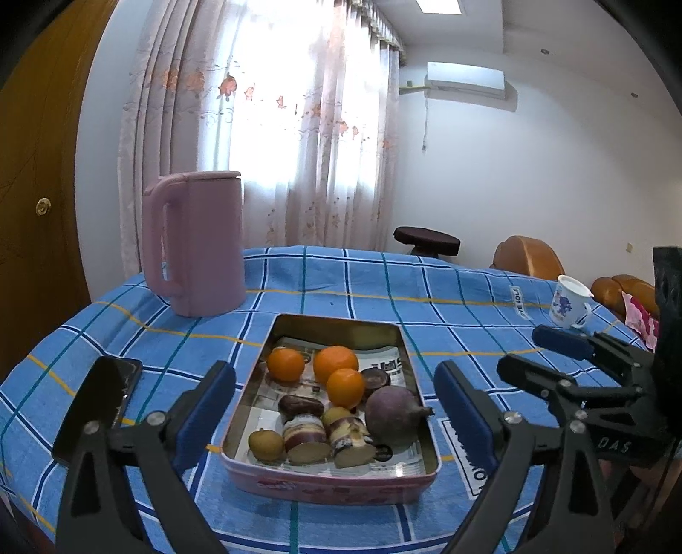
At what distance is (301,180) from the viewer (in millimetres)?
1377

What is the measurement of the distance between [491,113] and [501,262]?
1.540 metres

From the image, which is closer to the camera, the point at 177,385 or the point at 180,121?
the point at 177,385

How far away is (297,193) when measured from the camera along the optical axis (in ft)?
4.619

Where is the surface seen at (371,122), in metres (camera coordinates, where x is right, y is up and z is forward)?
(0.327, 1.441, 1.864)

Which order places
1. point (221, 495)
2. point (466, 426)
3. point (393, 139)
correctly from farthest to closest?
point (393, 139) → point (221, 495) → point (466, 426)

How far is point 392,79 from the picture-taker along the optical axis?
6.111 ft

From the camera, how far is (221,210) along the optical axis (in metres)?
0.334

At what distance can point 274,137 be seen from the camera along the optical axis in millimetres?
1131

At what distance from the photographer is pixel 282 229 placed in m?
1.381

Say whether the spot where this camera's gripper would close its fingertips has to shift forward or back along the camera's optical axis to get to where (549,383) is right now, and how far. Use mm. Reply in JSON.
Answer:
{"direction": "back", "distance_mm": 31}

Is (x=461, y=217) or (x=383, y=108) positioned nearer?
(x=383, y=108)

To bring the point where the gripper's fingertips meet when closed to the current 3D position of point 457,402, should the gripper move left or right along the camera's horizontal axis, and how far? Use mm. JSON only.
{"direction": "right", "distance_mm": 48}

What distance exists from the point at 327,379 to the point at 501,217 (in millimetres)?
2609

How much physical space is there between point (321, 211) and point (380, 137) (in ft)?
3.544

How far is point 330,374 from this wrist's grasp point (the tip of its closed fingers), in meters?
0.125

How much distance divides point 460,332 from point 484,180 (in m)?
2.407

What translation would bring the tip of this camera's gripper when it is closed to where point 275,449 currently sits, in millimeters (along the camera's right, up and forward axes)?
(-43, -84, 36)

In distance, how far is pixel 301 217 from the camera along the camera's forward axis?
146.1 cm

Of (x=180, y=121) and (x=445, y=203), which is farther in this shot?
(x=445, y=203)

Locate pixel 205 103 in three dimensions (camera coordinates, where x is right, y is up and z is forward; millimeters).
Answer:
(-512, 749, 745)

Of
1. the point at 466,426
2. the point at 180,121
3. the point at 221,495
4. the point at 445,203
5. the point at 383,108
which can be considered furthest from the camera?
the point at 445,203

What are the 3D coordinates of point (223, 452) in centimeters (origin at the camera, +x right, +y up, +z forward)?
(-7.1, -10.4, 13.4)

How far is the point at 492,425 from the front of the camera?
64mm

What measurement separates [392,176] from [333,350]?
244.3 centimetres

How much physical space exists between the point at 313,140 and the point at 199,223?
1221 mm

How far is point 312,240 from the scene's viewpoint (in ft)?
5.000
